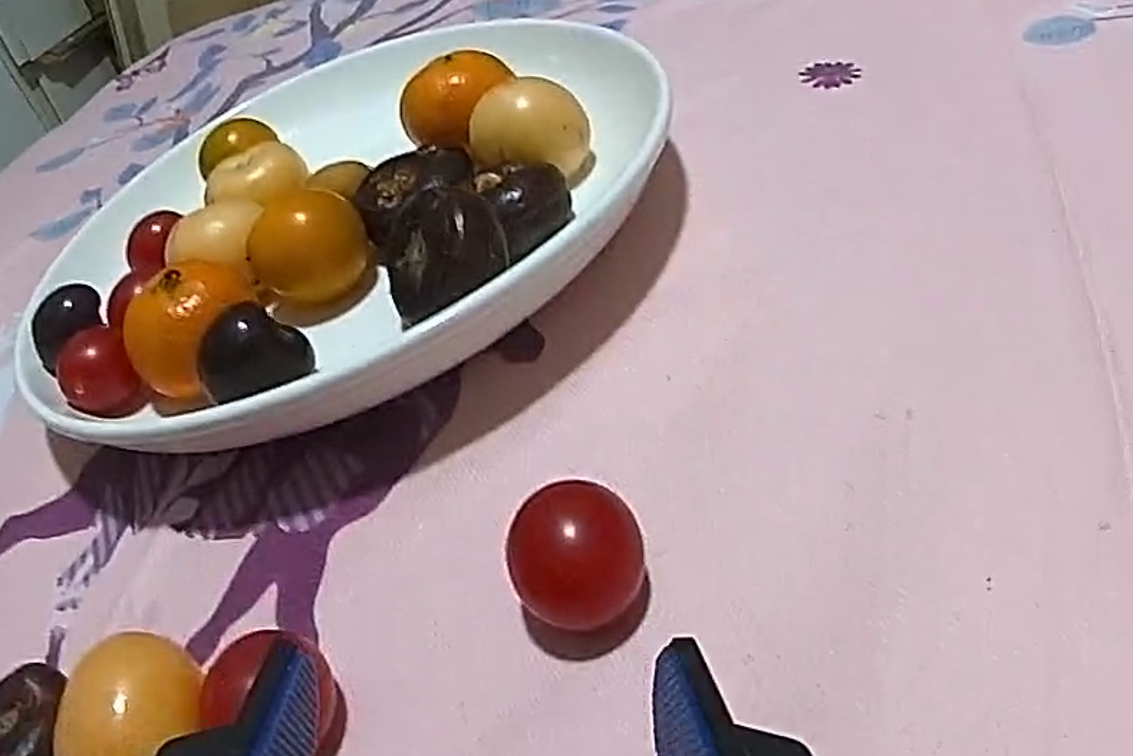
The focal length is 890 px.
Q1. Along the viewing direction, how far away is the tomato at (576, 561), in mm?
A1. 173 mm.

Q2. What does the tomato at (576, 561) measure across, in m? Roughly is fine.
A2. 0.03 m.

